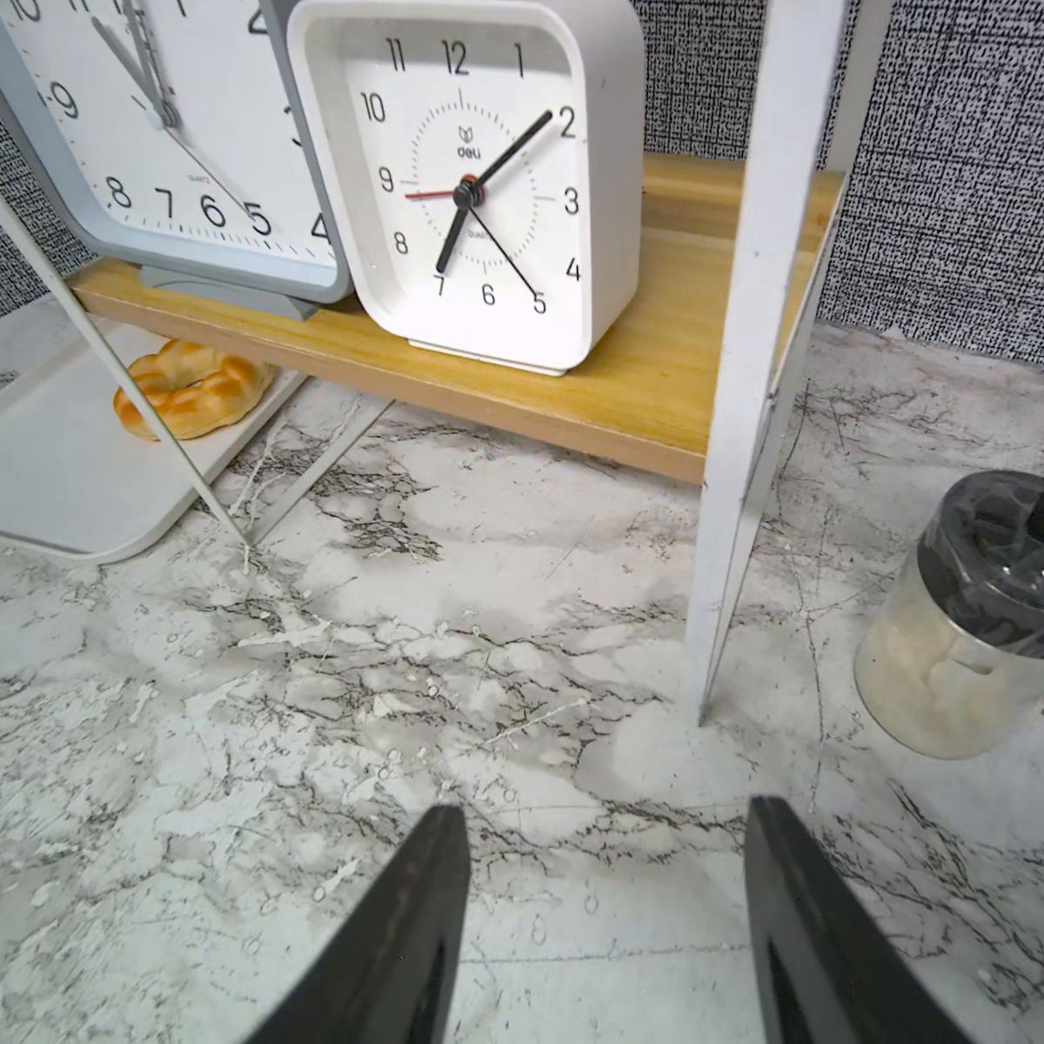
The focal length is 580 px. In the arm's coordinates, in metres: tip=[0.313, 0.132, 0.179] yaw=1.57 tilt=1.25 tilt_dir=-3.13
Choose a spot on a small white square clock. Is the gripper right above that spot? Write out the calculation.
Small white square clock: pixel (472, 106)
Spot straight below the gripper: (626, 1001)
Gap right in the image ≈ -0.035 m
Gap up in the image ≈ 0.148 m
Image right, in the arm's axes = (cos(yaw), sin(yaw)) = (cos(1.57), sin(1.57)) = (0.001, 1.000)
Image up, in the arm's axes = (-sin(yaw), cos(yaw)) = (-1.000, 0.001)
Move = gap right * image right + gap up * image up = -0.035 * (0.001, 1.000) + 0.148 * (-1.000, 0.001) = (-0.148, -0.035) m
Target = tip + move = (0.313, 0.132) + (-0.148, -0.035) = (0.165, 0.097) m
Distance to move = sqrt((-0.148)^2 + (-0.035)^2) = 0.152 m
Lined up (within 0.02 m)? 0.152 >= 0.02, so no
